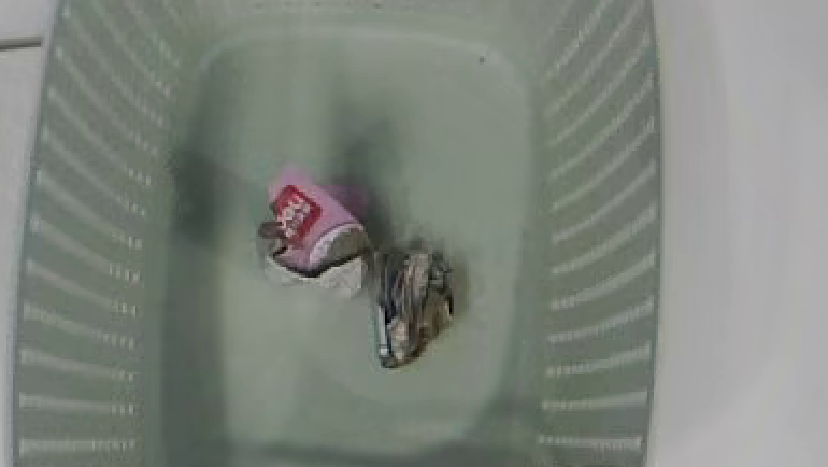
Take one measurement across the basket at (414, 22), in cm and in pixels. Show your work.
Physical size ≈ 15.7 cm
Edge pixels: (26, 209), (656, 255)
Size in the image = √((656 - 26)² + (255 - 209)²) = 632 px
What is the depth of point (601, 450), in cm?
27.7
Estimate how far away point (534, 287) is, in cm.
33.8
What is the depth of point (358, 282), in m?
0.330
